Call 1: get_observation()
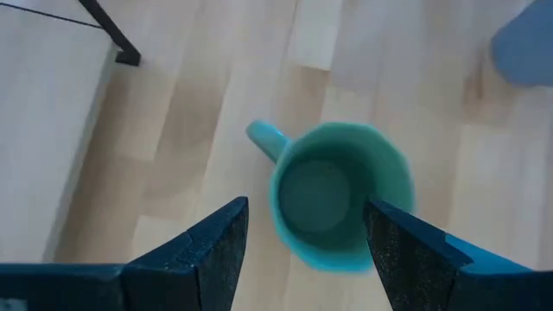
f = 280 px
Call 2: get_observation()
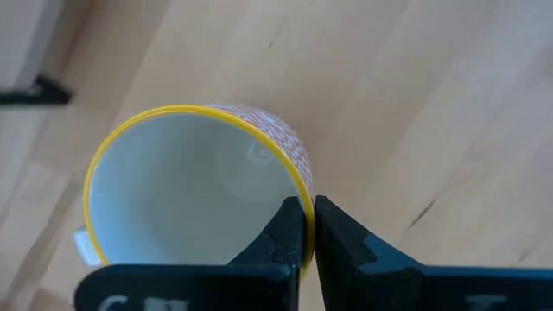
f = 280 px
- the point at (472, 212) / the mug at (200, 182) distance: 204mm.
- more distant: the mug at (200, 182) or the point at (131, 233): The mug at (200, 182).
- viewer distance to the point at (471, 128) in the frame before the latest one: 277mm.
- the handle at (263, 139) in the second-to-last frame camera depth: 183mm.
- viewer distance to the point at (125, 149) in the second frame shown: 109mm.
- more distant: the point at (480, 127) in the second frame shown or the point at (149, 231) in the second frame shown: The point at (480, 127) in the second frame shown.
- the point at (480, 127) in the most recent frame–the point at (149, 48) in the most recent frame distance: 243mm.
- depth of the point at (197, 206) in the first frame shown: 247mm.
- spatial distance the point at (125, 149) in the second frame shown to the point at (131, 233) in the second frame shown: 36mm.
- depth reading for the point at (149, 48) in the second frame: 196mm.
